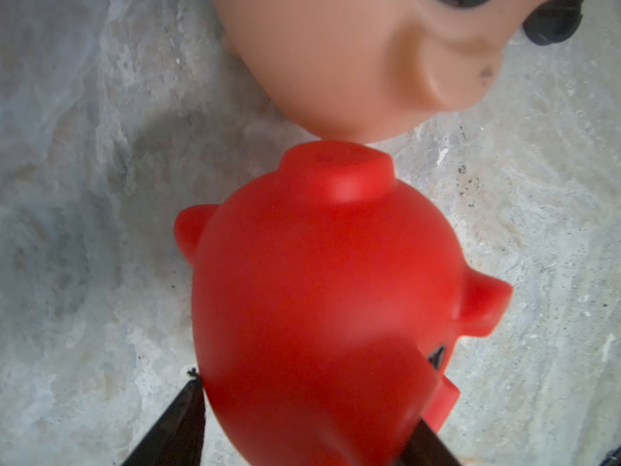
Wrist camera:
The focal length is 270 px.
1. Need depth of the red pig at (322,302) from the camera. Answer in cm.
8
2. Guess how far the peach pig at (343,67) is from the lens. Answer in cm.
9
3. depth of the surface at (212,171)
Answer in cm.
15
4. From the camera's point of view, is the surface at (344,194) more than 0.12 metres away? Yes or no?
no
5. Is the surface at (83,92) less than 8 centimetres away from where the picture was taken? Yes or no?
no
